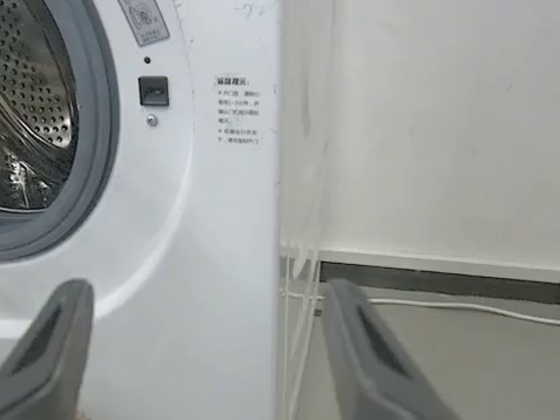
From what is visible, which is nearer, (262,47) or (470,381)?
(262,47)

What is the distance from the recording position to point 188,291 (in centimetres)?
47.4

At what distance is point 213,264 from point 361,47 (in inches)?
21.87

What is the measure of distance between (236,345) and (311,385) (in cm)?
37.6

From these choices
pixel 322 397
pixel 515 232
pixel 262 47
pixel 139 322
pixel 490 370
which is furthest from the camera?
pixel 515 232

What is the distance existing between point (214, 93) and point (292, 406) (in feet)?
1.316

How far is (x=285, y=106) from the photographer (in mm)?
410

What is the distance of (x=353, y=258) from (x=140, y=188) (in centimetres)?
63.6

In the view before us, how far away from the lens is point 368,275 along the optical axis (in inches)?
41.14

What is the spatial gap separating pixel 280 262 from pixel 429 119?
553mm

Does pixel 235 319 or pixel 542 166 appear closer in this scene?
pixel 235 319

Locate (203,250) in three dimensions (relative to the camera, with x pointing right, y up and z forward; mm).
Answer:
(-61, -32, 456)

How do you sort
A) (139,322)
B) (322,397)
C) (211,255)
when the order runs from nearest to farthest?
(211,255) → (139,322) → (322,397)

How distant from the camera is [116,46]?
42.0 centimetres

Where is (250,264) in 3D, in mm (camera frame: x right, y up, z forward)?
(-24, -43, 453)

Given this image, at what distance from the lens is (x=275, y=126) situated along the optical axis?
16.00 inches

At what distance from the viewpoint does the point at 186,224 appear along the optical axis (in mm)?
448

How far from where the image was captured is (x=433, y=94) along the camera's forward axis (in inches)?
36.14

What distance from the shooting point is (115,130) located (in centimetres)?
45.2

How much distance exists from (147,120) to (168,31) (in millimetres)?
67

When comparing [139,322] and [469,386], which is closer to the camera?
[139,322]

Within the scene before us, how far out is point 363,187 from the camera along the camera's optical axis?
39.08 inches

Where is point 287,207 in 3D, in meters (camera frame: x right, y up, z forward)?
(0.004, 0.002, 0.466)
